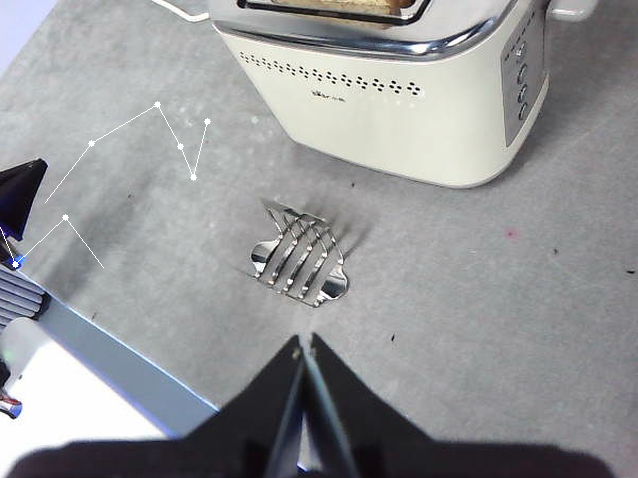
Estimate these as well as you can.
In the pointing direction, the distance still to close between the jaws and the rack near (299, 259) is 33.9 centimeters.
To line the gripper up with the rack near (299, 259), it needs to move 0.6 centimeters left.
